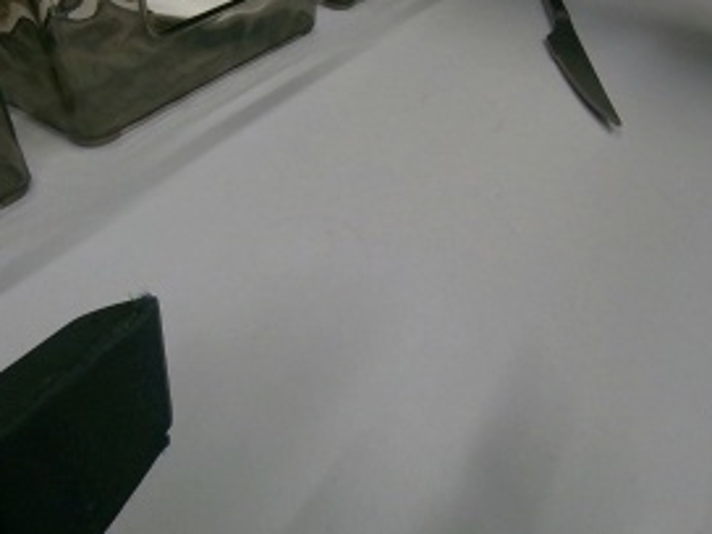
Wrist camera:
far object the spot at (x=310, y=462) vs the spot at (x=477, y=74): spot at (x=477, y=74)
far object the spot at (x=85, y=328) vs the spot at (x=3, y=312): spot at (x=3, y=312)
far object the spot at (x=433, y=391) vs the spot at (x=134, y=425): spot at (x=433, y=391)
the spot at (x=310, y=462) distance from the spot at (x=284, y=40) (centimetres): 22
